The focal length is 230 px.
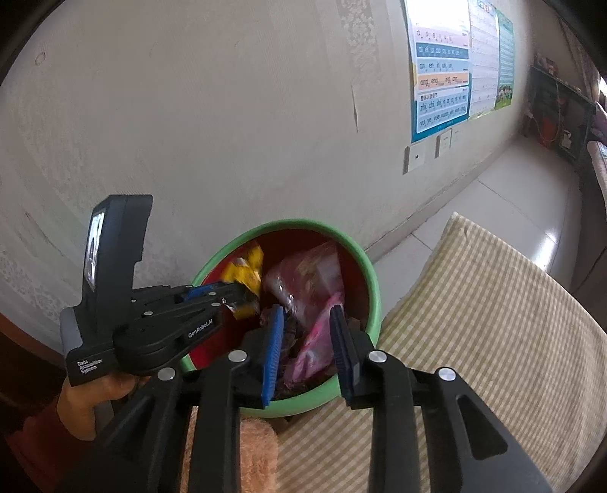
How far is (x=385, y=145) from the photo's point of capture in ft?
1.598

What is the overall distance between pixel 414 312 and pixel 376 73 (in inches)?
17.33

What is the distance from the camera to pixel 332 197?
0.506 metres

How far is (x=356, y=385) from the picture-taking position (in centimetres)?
6.8

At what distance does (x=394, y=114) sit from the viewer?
43.7cm

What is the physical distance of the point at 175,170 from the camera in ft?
0.960

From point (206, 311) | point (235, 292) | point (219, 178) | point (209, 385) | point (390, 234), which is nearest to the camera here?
point (209, 385)

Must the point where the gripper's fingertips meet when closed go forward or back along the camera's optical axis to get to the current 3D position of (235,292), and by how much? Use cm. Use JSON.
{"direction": "forward", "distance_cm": 8.3}

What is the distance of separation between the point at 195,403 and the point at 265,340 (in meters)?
0.039

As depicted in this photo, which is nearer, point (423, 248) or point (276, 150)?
point (276, 150)

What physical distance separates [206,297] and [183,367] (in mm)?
106

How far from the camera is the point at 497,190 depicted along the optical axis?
865mm

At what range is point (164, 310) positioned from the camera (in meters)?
0.132

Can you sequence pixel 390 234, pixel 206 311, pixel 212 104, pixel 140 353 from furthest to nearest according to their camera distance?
1. pixel 390 234
2. pixel 212 104
3. pixel 206 311
4. pixel 140 353

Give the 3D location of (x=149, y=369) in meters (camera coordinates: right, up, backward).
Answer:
(-0.087, -0.064, -0.099)

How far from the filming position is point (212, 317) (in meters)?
0.147

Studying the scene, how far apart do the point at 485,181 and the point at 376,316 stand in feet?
3.994

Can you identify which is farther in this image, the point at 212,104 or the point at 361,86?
the point at 361,86

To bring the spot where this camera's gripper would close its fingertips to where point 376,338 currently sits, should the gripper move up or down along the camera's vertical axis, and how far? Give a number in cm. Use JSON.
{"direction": "down", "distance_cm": 4.1}

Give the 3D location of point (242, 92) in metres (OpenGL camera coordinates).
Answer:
(-0.088, 0.236, -0.268)

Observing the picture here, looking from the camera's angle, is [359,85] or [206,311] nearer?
[206,311]

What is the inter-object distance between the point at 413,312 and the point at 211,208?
340 millimetres

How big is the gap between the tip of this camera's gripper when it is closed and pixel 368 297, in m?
0.118

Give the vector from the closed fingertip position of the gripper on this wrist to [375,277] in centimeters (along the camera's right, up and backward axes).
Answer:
(7.4, 1.5, -10.8)

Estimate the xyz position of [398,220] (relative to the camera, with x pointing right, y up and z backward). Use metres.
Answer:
(0.322, 0.121, -0.741)

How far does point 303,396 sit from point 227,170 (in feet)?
1.079

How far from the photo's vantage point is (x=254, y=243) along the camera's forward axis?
1.092 feet
